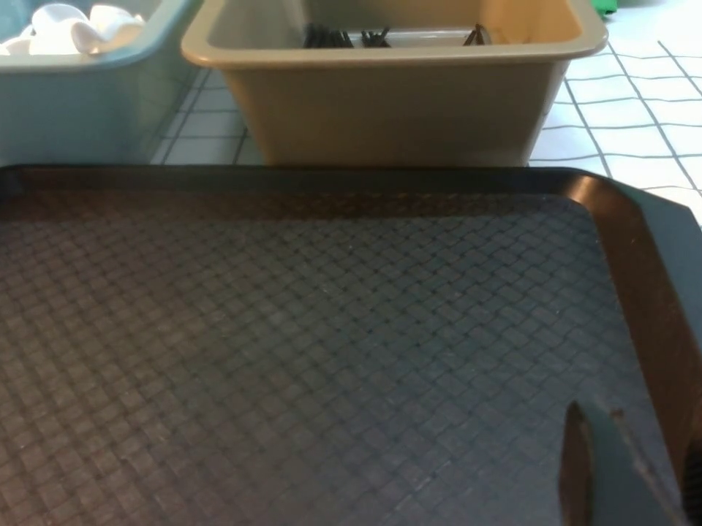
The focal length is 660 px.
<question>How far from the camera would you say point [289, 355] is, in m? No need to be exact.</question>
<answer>0.32 m</answer>
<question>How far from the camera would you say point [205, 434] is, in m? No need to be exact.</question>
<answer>0.28 m</answer>
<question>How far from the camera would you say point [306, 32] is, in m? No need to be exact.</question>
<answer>0.59 m</answer>
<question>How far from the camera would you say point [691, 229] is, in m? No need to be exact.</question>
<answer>0.32 m</answer>
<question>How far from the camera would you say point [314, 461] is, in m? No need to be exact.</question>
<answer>0.27 m</answer>
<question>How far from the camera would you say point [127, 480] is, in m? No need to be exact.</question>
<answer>0.27 m</answer>
